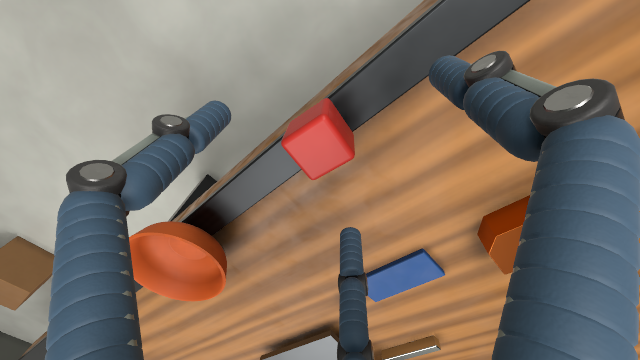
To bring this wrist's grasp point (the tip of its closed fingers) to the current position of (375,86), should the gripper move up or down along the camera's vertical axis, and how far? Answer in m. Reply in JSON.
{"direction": "up", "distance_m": 0.051}

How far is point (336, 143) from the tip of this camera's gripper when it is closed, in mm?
18

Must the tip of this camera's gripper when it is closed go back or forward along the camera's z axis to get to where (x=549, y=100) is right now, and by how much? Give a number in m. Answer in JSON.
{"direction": "back", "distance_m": 0.102}

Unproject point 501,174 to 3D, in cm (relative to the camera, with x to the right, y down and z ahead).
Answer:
(16.5, -0.5, 24.3)

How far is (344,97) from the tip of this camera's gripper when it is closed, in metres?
0.060

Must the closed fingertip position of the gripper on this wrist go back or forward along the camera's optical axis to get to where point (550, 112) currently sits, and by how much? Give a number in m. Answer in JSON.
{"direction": "back", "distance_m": 0.104}

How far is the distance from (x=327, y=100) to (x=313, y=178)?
5.9cm

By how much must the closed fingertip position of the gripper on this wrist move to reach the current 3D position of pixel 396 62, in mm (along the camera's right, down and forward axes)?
(45, -64, 22)

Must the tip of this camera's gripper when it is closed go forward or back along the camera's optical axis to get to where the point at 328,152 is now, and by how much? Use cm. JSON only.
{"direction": "forward", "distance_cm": 2.0}

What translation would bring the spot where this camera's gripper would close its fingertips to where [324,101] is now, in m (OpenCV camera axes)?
(-0.006, -0.039, 0.030)

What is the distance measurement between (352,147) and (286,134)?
1.89 inches

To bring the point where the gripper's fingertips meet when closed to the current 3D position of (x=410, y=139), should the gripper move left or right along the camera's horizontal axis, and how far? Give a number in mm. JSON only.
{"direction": "right", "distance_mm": 69}

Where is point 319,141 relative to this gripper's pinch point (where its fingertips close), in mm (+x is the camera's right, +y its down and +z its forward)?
(-9, -8, 16)

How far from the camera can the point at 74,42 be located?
3.365 feet

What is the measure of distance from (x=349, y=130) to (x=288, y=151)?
0.173 ft

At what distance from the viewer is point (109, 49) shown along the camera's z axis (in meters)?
1.030

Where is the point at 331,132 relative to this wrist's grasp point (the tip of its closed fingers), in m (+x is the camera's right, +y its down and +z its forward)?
(-0.001, -0.014, 0.012)

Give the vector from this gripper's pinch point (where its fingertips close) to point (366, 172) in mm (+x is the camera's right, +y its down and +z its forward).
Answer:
(35, 11, 88)

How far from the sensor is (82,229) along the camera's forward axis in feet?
0.228

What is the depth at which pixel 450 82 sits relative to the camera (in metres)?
0.110
